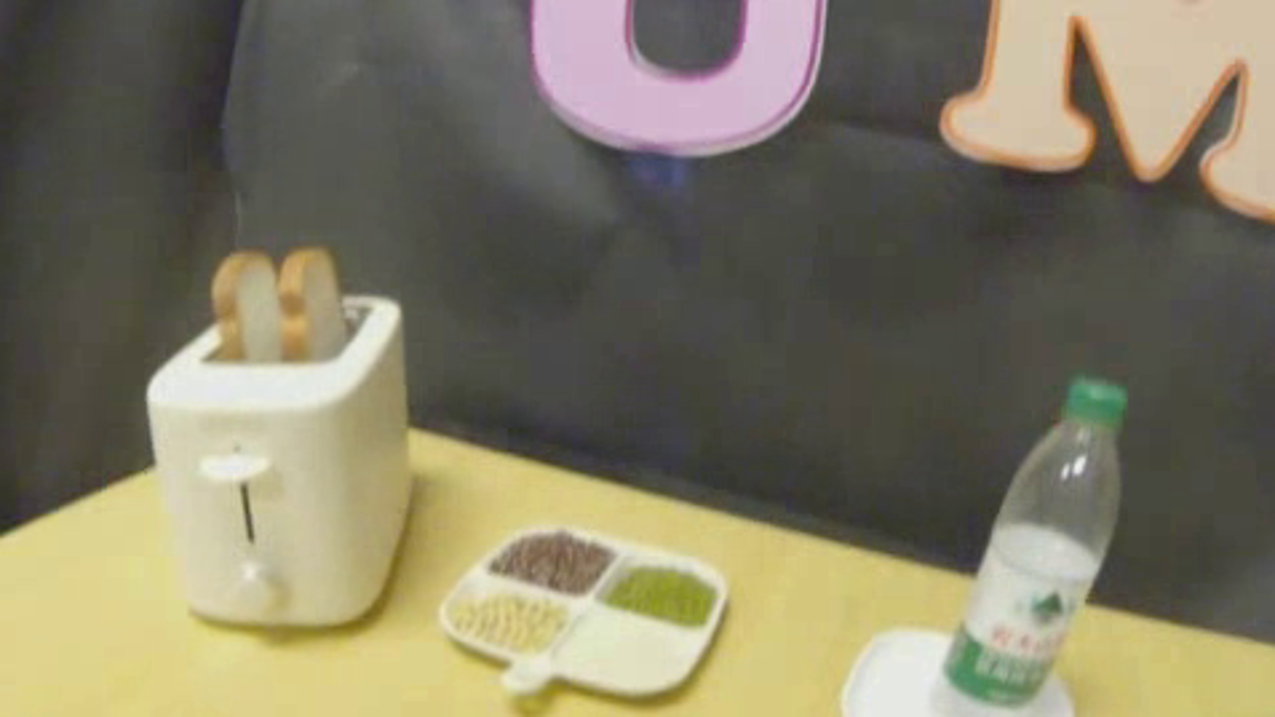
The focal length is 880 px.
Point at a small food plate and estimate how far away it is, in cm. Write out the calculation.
Location: (584, 605)
Endpoints: (454, 587), (703, 650)
Size in the image = √((703 − 454)² + (650 − 587)²) = 257 px
Real size ≈ 16.6 cm
Distance from the camera = focal length × real size ÷ size in the image = 880 × 16.6 ÷ 257 = 56.8 cm
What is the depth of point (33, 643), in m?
0.455
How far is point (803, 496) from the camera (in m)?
0.764
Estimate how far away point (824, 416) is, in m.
0.722
